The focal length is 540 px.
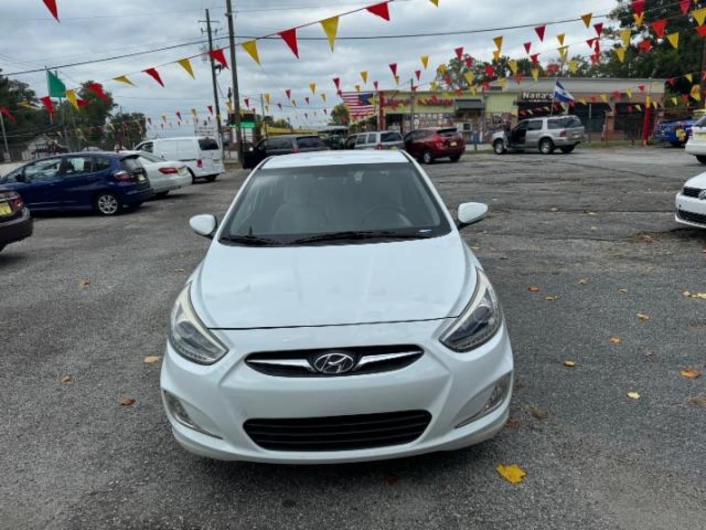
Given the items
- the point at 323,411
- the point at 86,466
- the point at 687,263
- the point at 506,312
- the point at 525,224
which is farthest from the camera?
the point at 525,224

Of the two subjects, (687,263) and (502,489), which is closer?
(502,489)

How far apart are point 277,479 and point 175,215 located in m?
10.5

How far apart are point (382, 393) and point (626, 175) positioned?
15.7 meters

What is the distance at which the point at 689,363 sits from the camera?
12.6ft

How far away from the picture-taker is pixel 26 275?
7297 mm

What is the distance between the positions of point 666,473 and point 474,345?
118cm

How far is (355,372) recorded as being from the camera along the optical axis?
7.72 ft

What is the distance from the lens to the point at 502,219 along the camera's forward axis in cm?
1009

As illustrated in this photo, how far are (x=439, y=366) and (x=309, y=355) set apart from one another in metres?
0.58

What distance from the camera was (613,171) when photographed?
1700 cm

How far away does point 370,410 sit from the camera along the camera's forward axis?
92.5 inches

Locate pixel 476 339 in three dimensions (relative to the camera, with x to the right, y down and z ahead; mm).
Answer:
(585, 351, 2555)

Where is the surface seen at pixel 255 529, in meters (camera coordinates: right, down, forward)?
(-0.43, 1.17, 2.40)

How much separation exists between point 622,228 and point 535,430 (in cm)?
666

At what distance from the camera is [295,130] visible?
221 ft

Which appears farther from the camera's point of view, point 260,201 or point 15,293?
point 15,293

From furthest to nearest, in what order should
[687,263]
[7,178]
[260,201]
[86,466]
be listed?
[7,178], [687,263], [260,201], [86,466]

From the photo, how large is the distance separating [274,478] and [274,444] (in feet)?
1.28

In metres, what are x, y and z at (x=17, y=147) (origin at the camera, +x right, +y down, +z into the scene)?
(-34.65, -12.12, 55.84)

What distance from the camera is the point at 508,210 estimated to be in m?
11.0

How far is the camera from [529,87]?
4575cm

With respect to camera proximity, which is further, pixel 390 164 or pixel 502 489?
pixel 390 164
